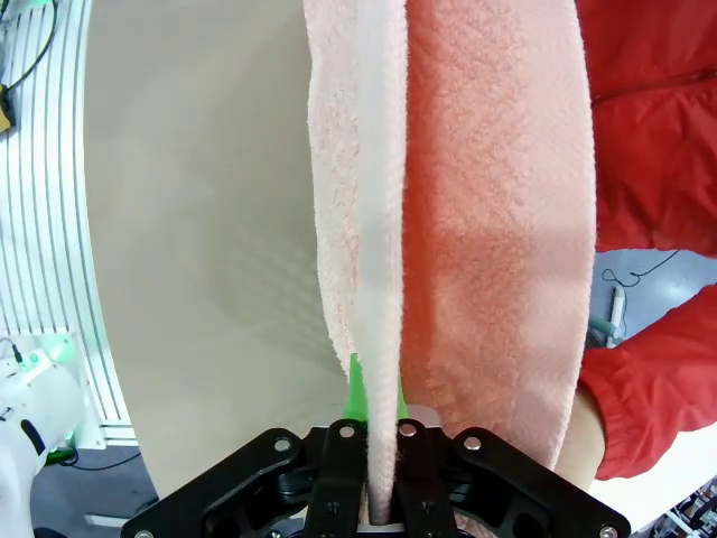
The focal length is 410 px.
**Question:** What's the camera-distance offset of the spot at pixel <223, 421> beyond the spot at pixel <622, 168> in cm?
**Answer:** 13.9 cm.

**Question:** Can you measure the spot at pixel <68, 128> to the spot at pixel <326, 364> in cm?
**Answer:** 55.9 cm.

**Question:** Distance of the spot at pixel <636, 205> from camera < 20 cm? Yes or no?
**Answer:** No.

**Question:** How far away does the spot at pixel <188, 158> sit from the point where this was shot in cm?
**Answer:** 43.8 cm.

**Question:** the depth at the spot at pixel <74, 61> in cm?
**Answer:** 48.1 cm.

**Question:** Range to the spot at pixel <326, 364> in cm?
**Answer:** 53.1 cm.

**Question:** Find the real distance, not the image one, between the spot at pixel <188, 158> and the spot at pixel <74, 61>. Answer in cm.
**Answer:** 34.7 cm.

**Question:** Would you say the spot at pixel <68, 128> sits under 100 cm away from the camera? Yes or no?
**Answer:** Yes.

